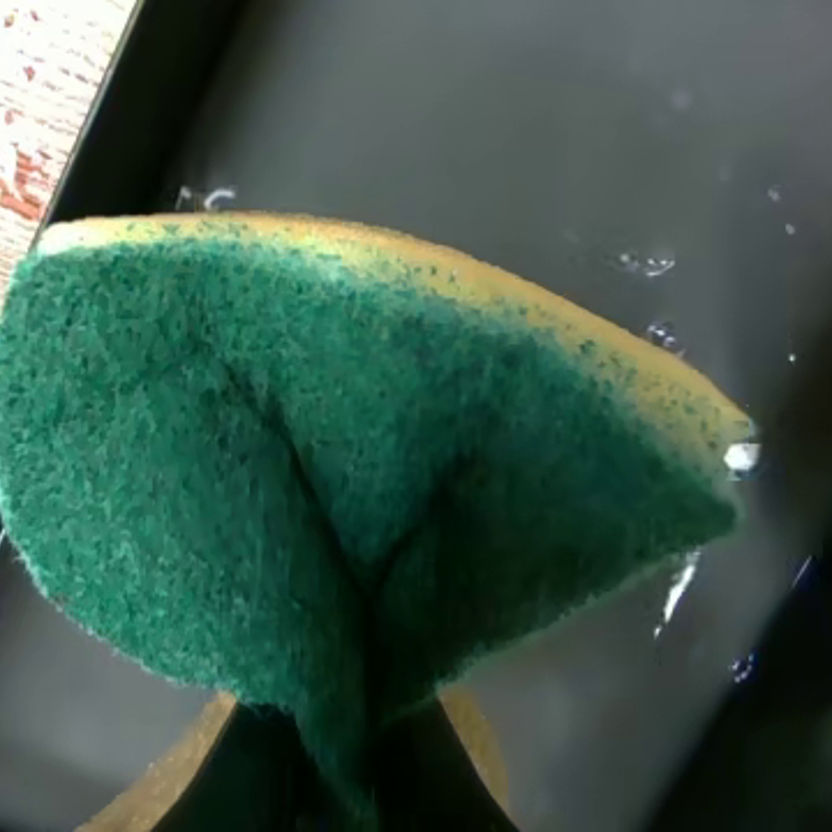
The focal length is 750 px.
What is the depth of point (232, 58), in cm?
14.3
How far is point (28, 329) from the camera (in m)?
0.069
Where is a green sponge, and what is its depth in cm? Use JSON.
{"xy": [345, 458], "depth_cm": 7.3}
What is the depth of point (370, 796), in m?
0.072
